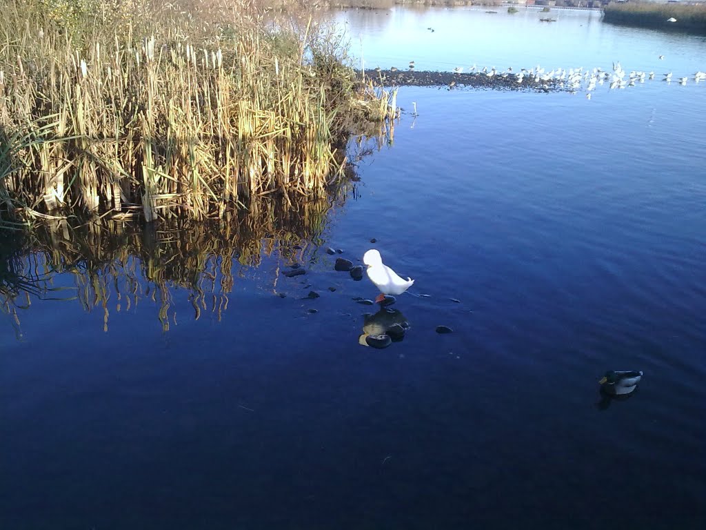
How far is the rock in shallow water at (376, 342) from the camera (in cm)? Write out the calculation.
Edge pixels: (365, 342), (391, 340)
Real span: about 27.9 cm
Span in the image = sqrt((391 - 365)^2 + (342 - 340)^2) = 26 px
Focal length: about 580 px
Depth = focal length * real span / span in the image = 580 * 27.9 / 26 = 622.4 cm
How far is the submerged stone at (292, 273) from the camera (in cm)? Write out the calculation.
Edge pixels: (282, 274), (305, 270)
Real span: about 31.6 cm
Span in the image = sqrt((305 - 282)^2 + (274 - 270)^2) = 23 px
Depth = focal length * real span / span in the image = 580 * 31.6 / 23 = 796.9 cm
